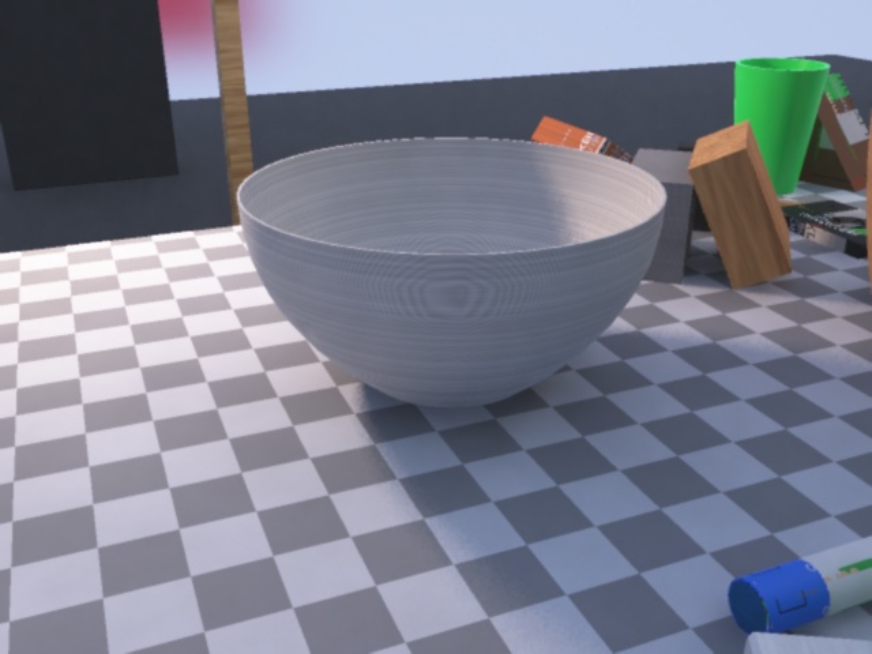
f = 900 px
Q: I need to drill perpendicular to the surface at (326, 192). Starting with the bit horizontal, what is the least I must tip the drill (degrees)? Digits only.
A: 11
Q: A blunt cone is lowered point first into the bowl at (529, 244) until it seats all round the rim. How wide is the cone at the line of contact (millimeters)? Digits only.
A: 185
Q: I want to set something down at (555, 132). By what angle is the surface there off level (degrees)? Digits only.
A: 56
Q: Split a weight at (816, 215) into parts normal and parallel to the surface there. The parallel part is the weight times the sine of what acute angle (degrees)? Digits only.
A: 0
